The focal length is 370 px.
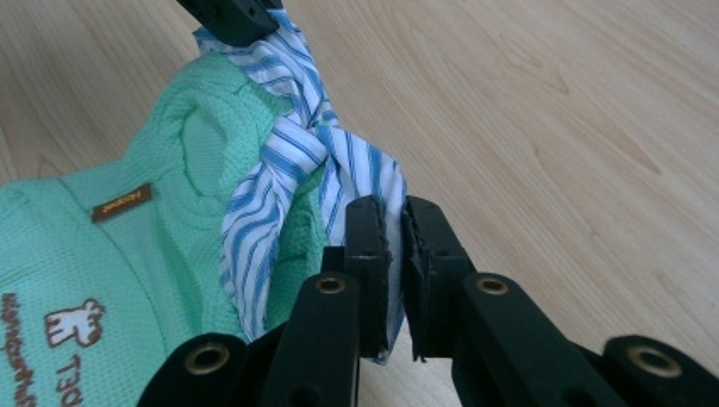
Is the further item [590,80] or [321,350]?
[590,80]

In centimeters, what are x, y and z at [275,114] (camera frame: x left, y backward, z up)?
(2.9, -12.9, 3.2)

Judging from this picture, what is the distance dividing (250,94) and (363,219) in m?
0.076

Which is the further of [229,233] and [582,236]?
[582,236]

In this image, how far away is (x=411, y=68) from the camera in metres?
0.234

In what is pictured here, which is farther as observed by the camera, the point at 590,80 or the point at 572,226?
the point at 590,80

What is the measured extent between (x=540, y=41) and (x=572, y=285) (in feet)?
0.542

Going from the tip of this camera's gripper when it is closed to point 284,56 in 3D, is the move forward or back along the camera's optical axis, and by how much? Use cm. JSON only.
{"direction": "forward", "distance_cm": 2.2}

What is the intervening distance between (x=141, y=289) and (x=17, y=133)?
0.123 metres

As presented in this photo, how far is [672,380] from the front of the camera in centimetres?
5.2

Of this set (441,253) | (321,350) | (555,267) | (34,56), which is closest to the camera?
(321,350)

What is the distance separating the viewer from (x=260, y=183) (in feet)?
0.338

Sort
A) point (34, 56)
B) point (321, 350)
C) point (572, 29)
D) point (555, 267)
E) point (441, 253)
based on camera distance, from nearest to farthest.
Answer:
point (321, 350) < point (441, 253) < point (555, 267) < point (34, 56) < point (572, 29)

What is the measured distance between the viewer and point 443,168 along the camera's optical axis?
0.207 m

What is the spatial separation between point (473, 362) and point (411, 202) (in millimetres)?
41

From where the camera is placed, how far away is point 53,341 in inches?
6.34

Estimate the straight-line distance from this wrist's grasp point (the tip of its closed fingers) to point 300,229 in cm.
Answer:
2.7

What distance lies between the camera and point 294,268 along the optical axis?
106mm

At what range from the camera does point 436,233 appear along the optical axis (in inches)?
3.24

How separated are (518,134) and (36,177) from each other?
0.269 metres

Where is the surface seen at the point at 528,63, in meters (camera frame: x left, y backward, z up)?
(-0.112, -0.240, 0.093)

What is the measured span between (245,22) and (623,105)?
0.230 metres

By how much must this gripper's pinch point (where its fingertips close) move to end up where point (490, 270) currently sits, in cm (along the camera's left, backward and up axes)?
(-5.8, -7.3, -2.5)

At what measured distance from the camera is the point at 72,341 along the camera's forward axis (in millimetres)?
161

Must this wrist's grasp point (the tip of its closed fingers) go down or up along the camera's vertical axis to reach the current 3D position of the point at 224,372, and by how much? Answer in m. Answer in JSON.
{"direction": "down", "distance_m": 0.017}

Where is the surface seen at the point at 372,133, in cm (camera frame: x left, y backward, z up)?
(-0.8, -21.4, 4.2)

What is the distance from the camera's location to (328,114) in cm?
11.8
